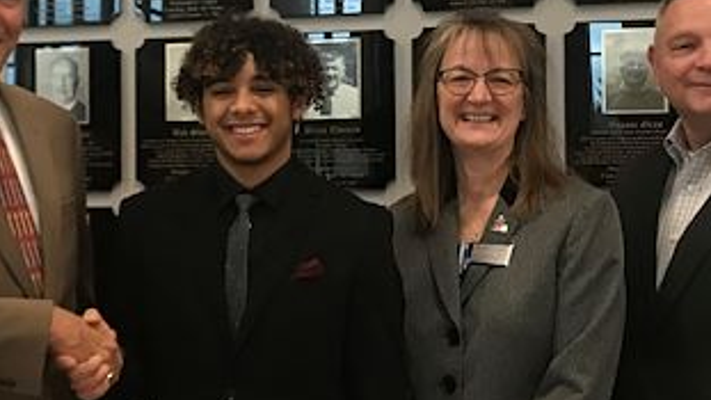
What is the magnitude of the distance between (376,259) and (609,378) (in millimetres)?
367

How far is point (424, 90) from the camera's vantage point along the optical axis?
1927 mm

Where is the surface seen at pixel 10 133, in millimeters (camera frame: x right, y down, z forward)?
(-526, -101, 1843)

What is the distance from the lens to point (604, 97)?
97.8 inches

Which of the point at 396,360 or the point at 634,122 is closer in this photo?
the point at 396,360

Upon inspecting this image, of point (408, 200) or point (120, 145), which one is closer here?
point (408, 200)

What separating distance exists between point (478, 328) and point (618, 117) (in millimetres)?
810

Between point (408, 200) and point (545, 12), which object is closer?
point (408, 200)

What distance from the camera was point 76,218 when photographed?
6.09ft

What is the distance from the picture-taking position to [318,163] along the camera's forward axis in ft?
8.39

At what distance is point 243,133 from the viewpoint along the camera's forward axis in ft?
5.97

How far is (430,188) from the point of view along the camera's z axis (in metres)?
1.93

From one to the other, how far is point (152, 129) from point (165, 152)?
6cm

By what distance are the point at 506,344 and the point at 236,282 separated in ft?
1.31

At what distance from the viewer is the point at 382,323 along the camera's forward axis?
178 centimetres

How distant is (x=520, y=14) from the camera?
98.6 inches

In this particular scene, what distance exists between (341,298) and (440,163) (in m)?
0.30

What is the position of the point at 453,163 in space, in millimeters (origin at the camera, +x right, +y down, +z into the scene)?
(151, -58, 1952)

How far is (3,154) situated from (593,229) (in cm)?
87

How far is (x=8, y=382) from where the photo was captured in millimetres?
1587

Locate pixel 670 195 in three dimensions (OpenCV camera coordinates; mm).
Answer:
(486, -8, 1987)
